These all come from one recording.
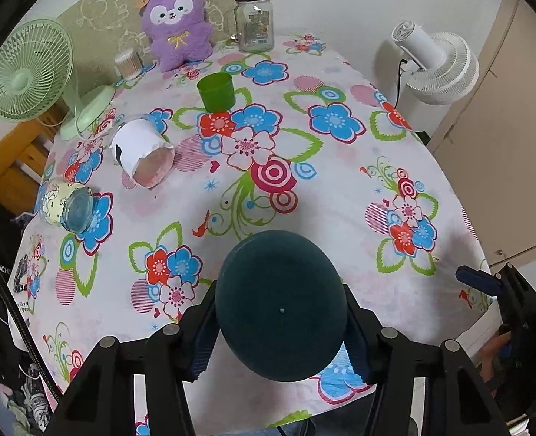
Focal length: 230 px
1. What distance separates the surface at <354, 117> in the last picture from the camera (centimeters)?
29.6
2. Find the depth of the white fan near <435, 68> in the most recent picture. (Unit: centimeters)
42.1
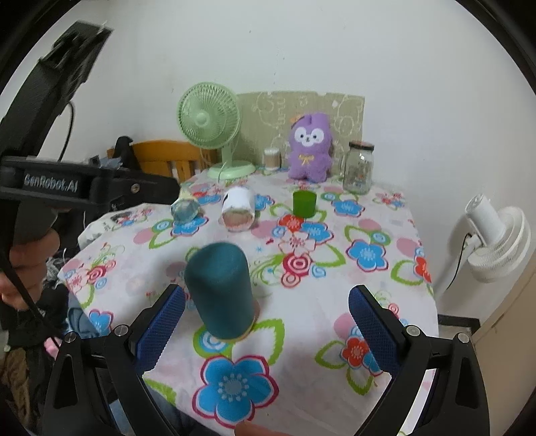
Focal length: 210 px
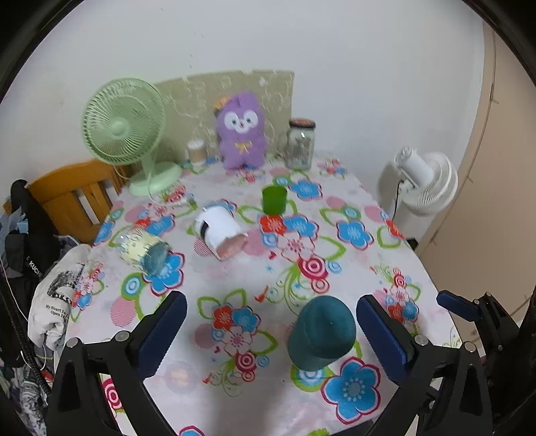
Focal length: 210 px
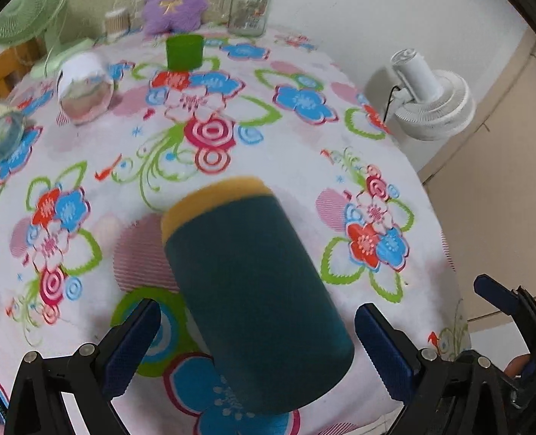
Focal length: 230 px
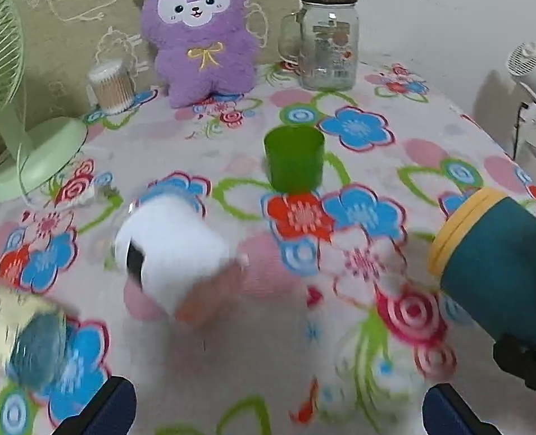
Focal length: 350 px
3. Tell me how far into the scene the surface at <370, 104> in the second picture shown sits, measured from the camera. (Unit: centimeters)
50.3
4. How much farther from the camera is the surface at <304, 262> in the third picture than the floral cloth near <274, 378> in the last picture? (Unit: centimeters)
14.7
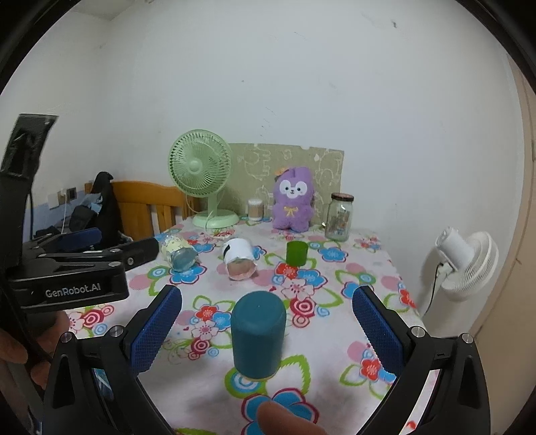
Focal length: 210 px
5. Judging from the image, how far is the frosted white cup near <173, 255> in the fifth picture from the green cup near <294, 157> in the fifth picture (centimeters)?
13.5
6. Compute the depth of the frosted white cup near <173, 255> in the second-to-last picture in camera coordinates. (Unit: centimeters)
19.5
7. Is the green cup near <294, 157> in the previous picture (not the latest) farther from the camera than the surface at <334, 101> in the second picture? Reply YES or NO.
NO
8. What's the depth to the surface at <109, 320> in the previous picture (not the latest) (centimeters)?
24.0
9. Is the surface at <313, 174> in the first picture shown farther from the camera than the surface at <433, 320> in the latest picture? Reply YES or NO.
NO
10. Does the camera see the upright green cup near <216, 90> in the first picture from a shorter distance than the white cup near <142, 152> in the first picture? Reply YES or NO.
NO
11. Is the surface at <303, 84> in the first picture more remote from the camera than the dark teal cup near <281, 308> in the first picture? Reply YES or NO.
YES
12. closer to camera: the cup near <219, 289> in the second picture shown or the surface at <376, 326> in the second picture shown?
surface at <376, 326> in the second picture shown
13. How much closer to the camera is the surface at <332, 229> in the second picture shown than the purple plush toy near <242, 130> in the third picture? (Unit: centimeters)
10.9
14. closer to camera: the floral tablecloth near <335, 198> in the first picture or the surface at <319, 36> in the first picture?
floral tablecloth near <335, 198> in the first picture
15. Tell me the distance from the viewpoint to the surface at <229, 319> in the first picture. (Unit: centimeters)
8.1
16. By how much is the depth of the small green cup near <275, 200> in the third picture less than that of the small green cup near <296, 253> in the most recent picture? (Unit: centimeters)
6.3
